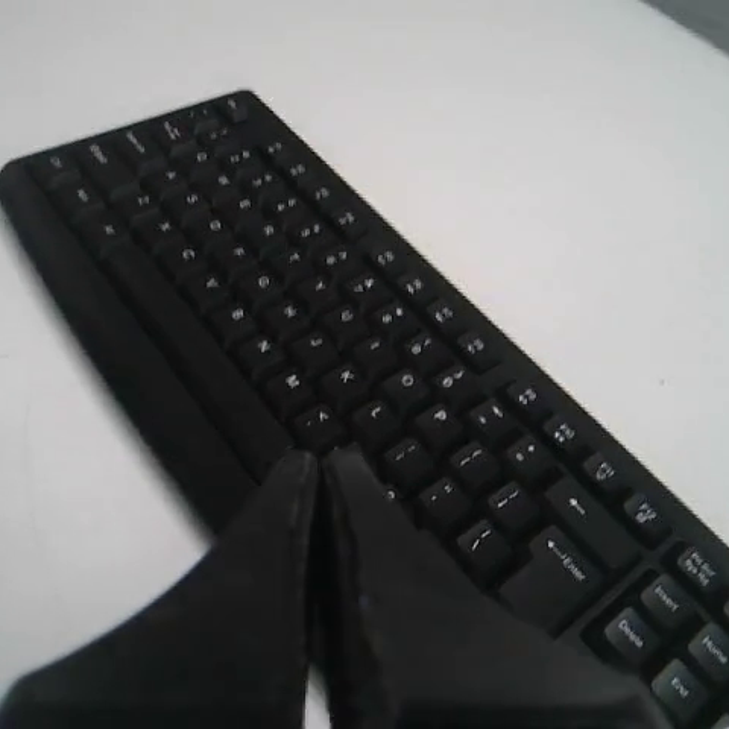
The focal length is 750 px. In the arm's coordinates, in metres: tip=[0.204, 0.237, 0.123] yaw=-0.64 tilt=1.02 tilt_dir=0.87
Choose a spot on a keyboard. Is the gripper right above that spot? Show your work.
Keyboard: at (257, 319)
Going straight down, the gripper lands at: (249, 724)
Error right in the image ≈ -0.007 m
Error up in the image ≈ 0.143 m
Image right, in the arm's axes = (cos(yaw), sin(yaw)) = (cos(-0.64), sin(-0.64)) = (0.802, -0.597)
Image up, in the arm's axes = (-sin(yaw), cos(yaw)) = (0.597, 0.802)
Move = error right * image right + error up * image up = -0.007 * (0.802, -0.597) + 0.143 * (0.597, 0.802) = (0.080, 0.119) m
Target = tip + move = (0.204, 0.237) + (0.080, 0.119) = (0.284, 0.356) m
Length of the move = sqrt(0.080^2 + 0.119^2) = 0.143 m
Lined up (within 0.02 m)? 0.143 >= 0.02, so no
